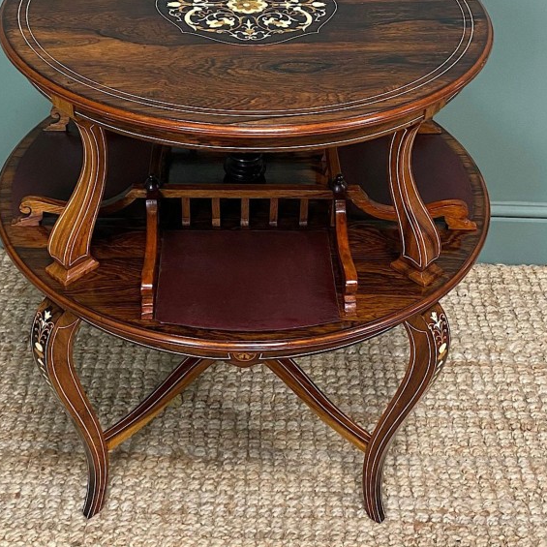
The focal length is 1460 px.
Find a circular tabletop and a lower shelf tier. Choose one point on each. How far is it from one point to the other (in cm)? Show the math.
Circular tabletop: pixel (247, 35), depth ≈ 222.7 cm
Lower shelf tier: pixel (243, 259), depth ≈ 227.4 cm
Difference across the image ≈ 34.3 cm
Depth difference = 227.4 − 222.7 = 4.7 cm
Straight-line distance = √(difference across the image² + depth difference²) = √(34.3² + 4.7²) = 34.6 cm
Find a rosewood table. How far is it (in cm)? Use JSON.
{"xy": [242, 160], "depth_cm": 238.2}
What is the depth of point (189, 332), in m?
2.167
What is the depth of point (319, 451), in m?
2.668
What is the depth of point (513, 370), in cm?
285.6
